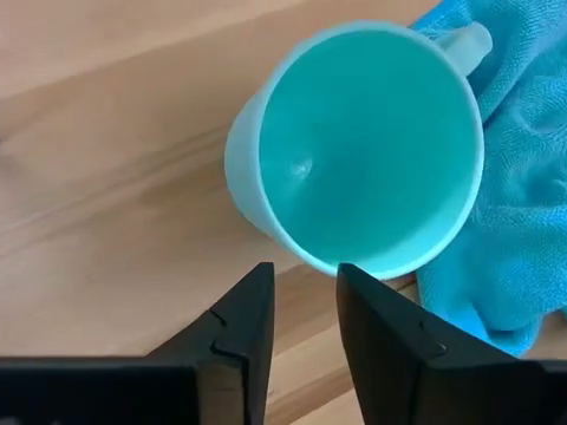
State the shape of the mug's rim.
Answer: Round
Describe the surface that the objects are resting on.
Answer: The objects are on a light brown wooden surface with visible planks.
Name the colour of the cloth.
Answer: Bright blue
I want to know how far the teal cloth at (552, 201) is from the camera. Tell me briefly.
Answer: 0.220 meters or so.
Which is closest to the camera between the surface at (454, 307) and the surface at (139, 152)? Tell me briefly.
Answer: Should be the surface at (139, 152).
